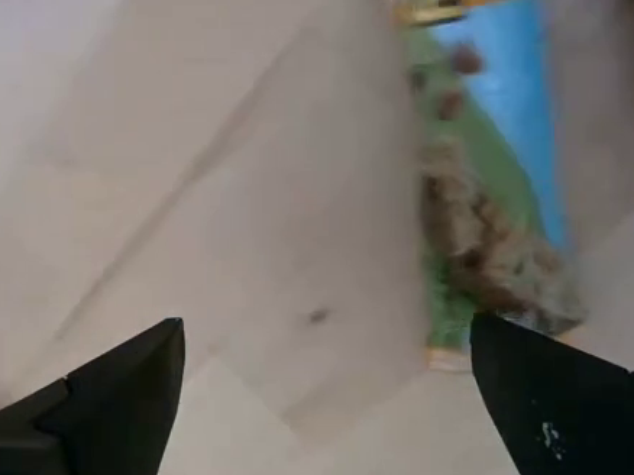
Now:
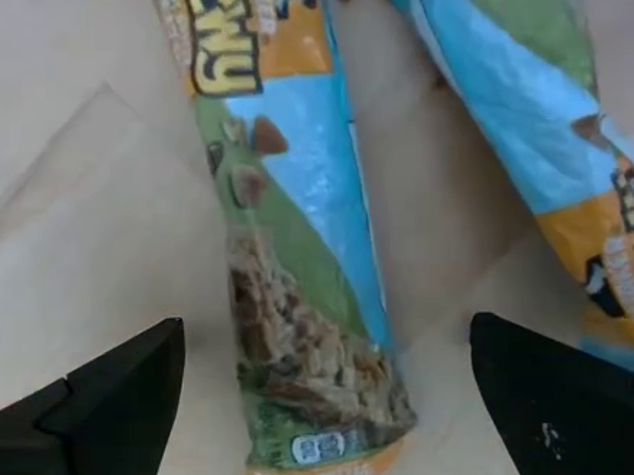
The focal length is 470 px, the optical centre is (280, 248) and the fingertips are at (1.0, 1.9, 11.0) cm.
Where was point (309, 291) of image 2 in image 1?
[496, 193]
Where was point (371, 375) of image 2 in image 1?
[547, 270]
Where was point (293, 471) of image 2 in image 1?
[465, 350]
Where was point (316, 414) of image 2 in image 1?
[494, 300]
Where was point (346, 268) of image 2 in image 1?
[531, 174]
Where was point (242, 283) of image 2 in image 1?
[434, 186]
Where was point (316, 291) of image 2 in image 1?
[503, 193]
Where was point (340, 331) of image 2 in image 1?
[523, 230]
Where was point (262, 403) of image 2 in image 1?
[444, 289]
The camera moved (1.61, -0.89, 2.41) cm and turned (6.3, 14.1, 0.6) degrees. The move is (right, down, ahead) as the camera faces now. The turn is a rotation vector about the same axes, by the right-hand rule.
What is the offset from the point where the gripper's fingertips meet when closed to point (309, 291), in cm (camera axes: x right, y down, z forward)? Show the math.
In image 1: (496, 193)
Lens distortion: small
Corrected for the turn = (496, 193) rotated by (-6.3, -14.1, -0.6) degrees = (367, 246)
Parallax in x = 367 − 309 = 58 px
Pixels from centre = 367 − 280 = 87 px
Depth = (focal length × move right − pixels from centre × move ahead) / parallax = (470 × 1.61 − 87 × 2.41) / 58 = (756.7 − 209.67) / 58 = 547.03 / 58 = 9.4 cm
Right of the camera = (x − centre x) × depth / focal length = (309 − 280) × 9.4 / 470 = 0.6 cm
Down from the camera = (y − centre y) × depth / focal length = (291 − 248) × 9.4 / 470 = 0.9 cm
Offset = (right, down, depth) − fingertips = (0.6, 0.9, 9.4) − (1.0, 1.9, 11.0) = (-0.4, -1.0, -1.6) cm
Between the fingers? maybe
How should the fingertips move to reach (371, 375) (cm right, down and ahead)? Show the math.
In image 1: (547, 270)
Lens distortion: small
Corrected for the turn = (547, 270) rotated by (-6.3, -14.1, -0.6) degrees = (413, 316)
Parallax in y = 316 − 375 = -59 px
Pixels from centre = 316 − 248 = 68 px
Depth = (focal length × move down − pixels from centre × move ahead) / parallax = (470 × (-0.89) − 68 × 2.41) / (-59) = (-418.3 − 163.88) / (-59) = -582.18 / (-59) = 9.9 cm
Right of the camera = (x − centre x) × depth / focal length = (371 − 280) × 9.9 / 470 = 1.9 cm
Down from the camera = (y − centre y) × depth / focal length = (375 − 248) × 9.9 / 470 = 2.7 cm
Offset = (right, down, depth) − fingertips = (1.9, 2.7, 9.9) − (1.0, 1.9, 11.0) = (0.9, 0.8, -1.1) cm
Between the fingers? yes
